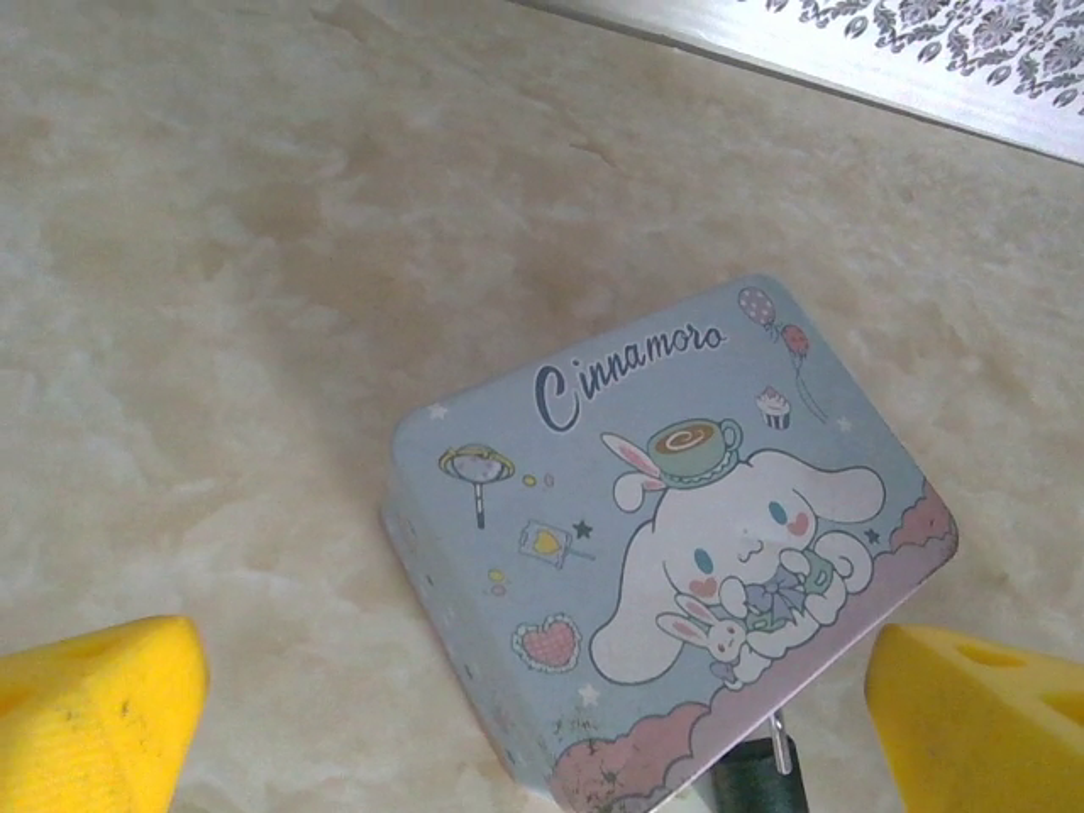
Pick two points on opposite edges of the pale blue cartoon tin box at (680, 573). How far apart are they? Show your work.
Physical span: about 12.7 cm
Opposite edges: (529, 366), (777, 707)
Apparent span = sqrt((777 - 529)^2 + (707 - 366)^2) = 422 px
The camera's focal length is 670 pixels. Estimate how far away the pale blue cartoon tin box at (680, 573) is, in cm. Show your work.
Depth = focal length * physical span / apparent span = 670 * 12.7 / 422 = 20.2 cm
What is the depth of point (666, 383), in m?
0.23
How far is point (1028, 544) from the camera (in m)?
0.34
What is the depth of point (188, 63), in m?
0.33
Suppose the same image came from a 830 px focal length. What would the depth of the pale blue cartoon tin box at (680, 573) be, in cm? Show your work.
Depth = focal length * physical span / apparent span = 830 * 12.7 / 422 = 25.0 cm
